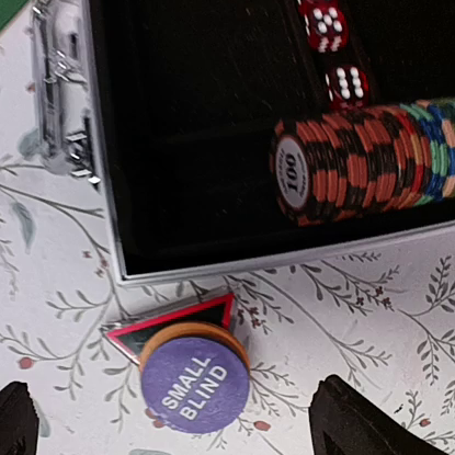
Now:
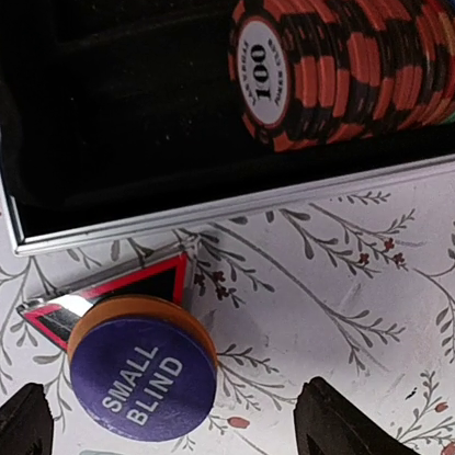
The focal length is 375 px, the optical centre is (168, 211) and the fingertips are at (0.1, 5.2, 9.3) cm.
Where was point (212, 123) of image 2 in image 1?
[255, 202]
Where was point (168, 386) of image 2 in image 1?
[214, 388]
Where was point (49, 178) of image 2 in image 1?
[146, 235]
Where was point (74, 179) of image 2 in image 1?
[159, 236]
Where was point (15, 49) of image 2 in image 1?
[127, 144]
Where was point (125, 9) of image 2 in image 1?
[196, 112]
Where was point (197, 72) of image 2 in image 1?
[247, 165]
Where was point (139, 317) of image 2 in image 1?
[197, 336]
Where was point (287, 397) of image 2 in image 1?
[300, 406]
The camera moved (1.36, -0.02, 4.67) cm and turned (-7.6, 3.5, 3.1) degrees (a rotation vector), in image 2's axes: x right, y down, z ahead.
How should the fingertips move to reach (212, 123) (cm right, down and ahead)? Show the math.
In image 1: (255, 202)
Lens distortion: too large to triangulate
Depth ≈ 10.5 cm
Right of the camera = (x − centre x) × depth ÷ focal length = (212 − 168) × 10.5 ÷ 375 = 1.2 cm
Down from the camera = (y − centre y) × depth ÷ focal length = (123 − 211) × 10.5 ÷ 375 = -2.5 cm
From the fingertips = (right, down, depth) − fingertips = (1.2, -2.5, 10.5) − (0.1, 5.2, 9.3) = (1.1, -7.7, 1.2) cm
Would the fingertips close on that exact spot? no
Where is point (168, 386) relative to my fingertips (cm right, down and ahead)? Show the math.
In image 1: (214, 388)
Lens distortion: too large to triangulate
Depth ≈ 10.5 cm
Right of the camera ≈ 0.0 cm
Down from the camera ≈ 5.3 cm
From the fingertips = (right, down, depth) − fingertips = (0.0, 5.3, 10.5) − (0.1, 5.2, 9.3) = (-0.1, 0.1, 1.2) cm
Would the fingertips close on that exact spot? maybe
